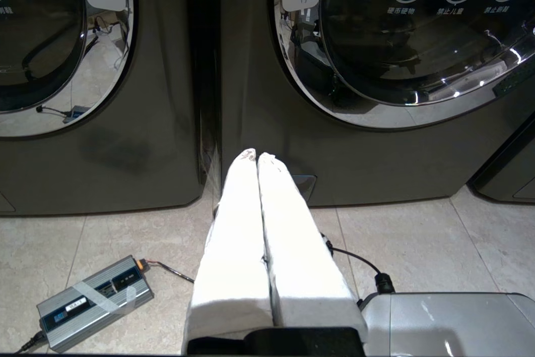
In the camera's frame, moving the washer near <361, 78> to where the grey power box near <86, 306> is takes 0.519 metres left, 0.431 metres down and 0.097 metres forward.
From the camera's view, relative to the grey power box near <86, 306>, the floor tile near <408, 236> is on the right.
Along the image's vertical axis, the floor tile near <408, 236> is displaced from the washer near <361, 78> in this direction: down.
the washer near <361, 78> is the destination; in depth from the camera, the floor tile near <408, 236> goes closer
